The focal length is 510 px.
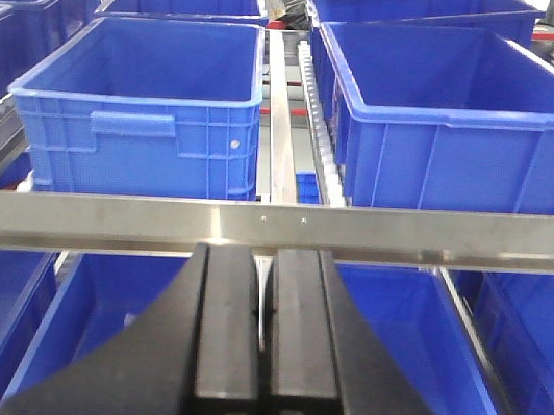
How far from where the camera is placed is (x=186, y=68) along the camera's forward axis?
3.355 feet

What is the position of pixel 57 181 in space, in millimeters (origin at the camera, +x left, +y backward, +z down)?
(299, -690, -35)

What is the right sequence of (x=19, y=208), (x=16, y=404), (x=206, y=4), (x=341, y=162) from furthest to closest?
1. (x=206, y=4)
2. (x=341, y=162)
3. (x=19, y=208)
4. (x=16, y=404)

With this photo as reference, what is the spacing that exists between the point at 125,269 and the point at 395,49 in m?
0.784

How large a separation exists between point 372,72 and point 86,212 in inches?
26.18

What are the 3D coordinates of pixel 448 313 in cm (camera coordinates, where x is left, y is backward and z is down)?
(-35.1, -110.4, 21.6)

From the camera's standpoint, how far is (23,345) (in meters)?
1.048

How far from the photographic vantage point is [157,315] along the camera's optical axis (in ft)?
0.292

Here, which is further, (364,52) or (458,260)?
(364,52)

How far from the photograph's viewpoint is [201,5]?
1428 mm

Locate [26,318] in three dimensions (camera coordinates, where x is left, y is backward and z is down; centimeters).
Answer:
(51.2, -105.6, 22.7)

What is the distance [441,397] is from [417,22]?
0.767 m

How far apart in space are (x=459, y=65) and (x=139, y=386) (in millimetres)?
1126

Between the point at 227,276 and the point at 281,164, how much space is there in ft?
2.348

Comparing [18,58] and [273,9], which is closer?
[18,58]

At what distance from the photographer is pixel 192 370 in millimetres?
75

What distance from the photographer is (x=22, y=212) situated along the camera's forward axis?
27.75 inches

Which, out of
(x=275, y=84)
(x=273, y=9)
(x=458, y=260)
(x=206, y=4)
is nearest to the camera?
(x=458, y=260)

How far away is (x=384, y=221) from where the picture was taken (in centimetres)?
73.8

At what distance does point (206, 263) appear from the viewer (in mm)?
108

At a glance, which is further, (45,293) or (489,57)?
(45,293)

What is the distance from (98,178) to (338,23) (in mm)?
602

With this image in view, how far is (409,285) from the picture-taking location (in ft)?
4.017
